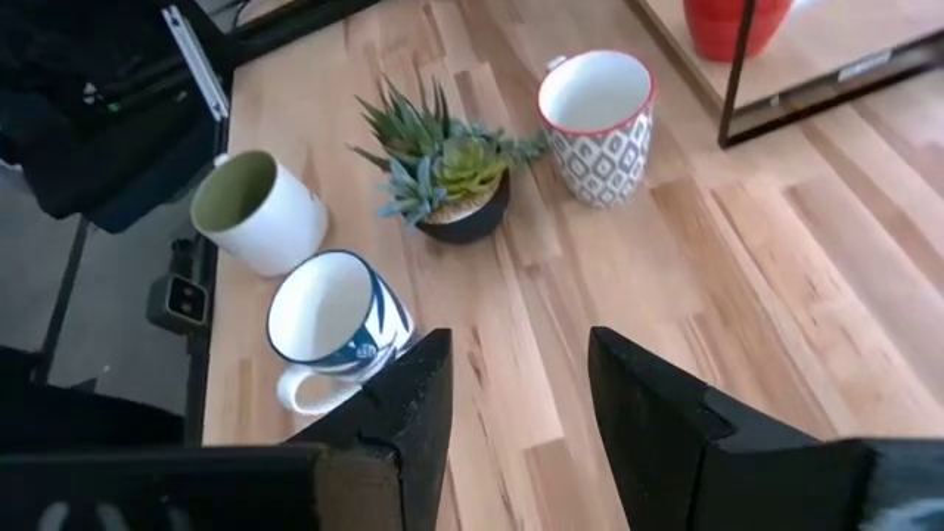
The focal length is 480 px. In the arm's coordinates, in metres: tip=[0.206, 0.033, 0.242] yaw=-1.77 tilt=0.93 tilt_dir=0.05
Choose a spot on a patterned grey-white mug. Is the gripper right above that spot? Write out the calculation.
Patterned grey-white mug: at (598, 87)
Spot straight below the gripper: (615, 480)
Gap right in the image ≈ 0.031 m (measured in the arm's xy plane; from this camera angle, the point appears left of the landing spot)
Gap up in the image ≈ 0.277 m
Image right, in the arm's axes = (cos(yaw), sin(yaw)) = (cos(-1.77), sin(-1.77)) = (-0.198, -0.980)
Image up, in the arm's axes = (-sin(yaw), cos(yaw)) = (0.980, -0.198)
Move = gap right × image right + gap up × image up = 0.031 × (-0.198, -0.980) + 0.277 × (0.980, -0.198) = (0.265, -0.085) m
New position = tip + move = (0.206, 0.033) + (0.265, -0.085) = (0.471, -0.052) m
Length of the move = √(0.265² + (-0.085)²) = 0.278 m
Lined up (within 0.02 m)? 0.278 ≥ 0.02, so no
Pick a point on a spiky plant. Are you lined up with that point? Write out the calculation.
Spiky plant: at (418, 193)
Spot straight below the gripper: (615, 480)
Gap right in the image ≈ -0.117 m
Gap up in the image ≈ 0.200 m
Image right, in the arm's axes = (cos(yaw), sin(yaw)) = (cos(-1.77), sin(-1.77)) = (-0.198, -0.980)
Image up, in the arm's axes = (-sin(yaw), cos(yaw)) = (0.980, -0.198)
Move = gap right × image right + gap up × image up = -0.117 × (-0.198, -0.980) + 0.200 × (0.980, -0.198) = (0.219, 0.075) m
New position = tip + move = (0.206, 0.033) + (0.219, 0.075) = (0.425, 0.108) m
Length of the move = √(0.219² + 0.075²) = 0.231 m
Lined up (within 0.02 m)? 0.231 ≥ 0.02, so no
